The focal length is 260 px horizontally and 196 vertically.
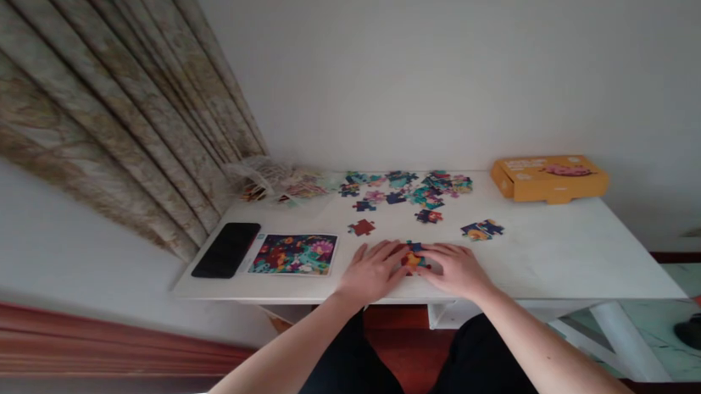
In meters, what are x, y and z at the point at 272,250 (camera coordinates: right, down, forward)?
(-0.158, 0.149, 0.560)

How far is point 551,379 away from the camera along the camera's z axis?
24.9 centimetres

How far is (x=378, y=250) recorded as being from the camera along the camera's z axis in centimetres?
47.8

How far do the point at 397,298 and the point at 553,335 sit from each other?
228 mm

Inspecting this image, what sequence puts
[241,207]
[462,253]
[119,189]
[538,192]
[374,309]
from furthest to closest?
1. [374,309]
2. [241,207]
3. [538,192]
4. [462,253]
5. [119,189]

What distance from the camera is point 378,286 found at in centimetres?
41.8

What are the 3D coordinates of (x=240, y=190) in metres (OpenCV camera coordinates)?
(-0.272, -0.017, 0.727)

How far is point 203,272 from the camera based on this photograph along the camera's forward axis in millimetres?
538

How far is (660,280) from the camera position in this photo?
1.225 feet

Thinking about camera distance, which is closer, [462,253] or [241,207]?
[462,253]

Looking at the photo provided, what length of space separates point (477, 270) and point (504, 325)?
0.11 meters

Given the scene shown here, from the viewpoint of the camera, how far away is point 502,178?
0.61 m

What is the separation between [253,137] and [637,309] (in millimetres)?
1140

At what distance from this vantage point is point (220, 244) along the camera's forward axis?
0.59m

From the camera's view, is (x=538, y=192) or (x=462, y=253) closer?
(x=462, y=253)

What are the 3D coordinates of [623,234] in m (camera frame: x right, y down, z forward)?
(0.569, 0.103, 0.468)

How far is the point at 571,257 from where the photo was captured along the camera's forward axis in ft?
1.43

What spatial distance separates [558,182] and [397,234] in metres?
0.41

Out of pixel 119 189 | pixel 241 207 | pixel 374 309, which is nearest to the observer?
pixel 119 189

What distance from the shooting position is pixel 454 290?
1.296 ft

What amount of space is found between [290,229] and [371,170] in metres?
0.32

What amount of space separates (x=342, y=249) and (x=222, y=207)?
0.32 metres

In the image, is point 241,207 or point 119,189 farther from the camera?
point 241,207
